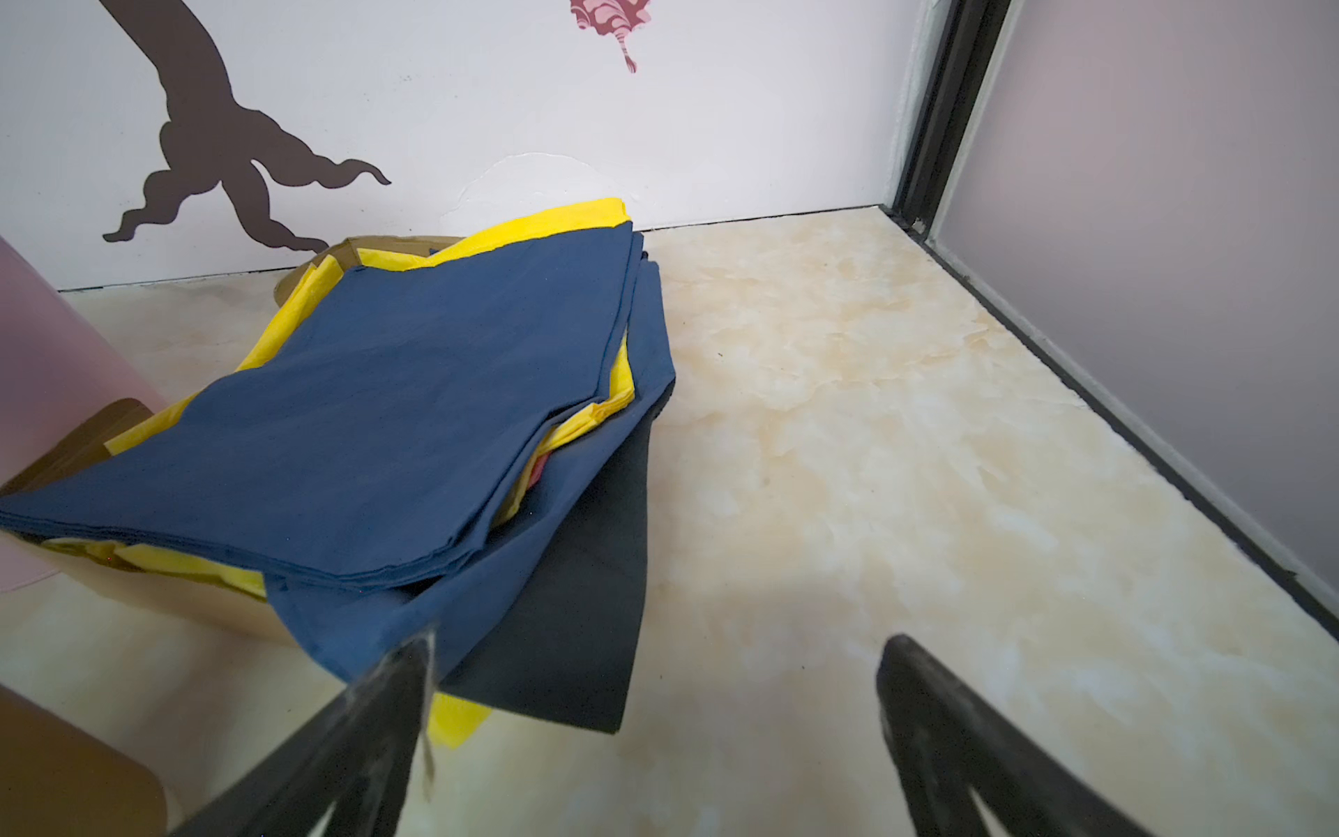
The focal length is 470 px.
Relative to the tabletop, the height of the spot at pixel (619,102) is 82 millimetres.
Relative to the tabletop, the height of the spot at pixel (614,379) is 53 millimetres.
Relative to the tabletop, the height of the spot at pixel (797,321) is 0 millimetres.
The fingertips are 84 millimetres off the tabletop.
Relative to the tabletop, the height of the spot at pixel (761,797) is 0 millimetres.
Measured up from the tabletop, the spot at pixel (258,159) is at 68 millimetres.
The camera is 186 millimetres above the tabletop.
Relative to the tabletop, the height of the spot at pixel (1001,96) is 77 millimetres.
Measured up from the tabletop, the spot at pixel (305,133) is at 83 millimetres.
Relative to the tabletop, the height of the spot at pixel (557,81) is 100 millimetres.
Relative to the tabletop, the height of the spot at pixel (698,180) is 15 millimetres.
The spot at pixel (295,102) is 104 millimetres above the tabletop.
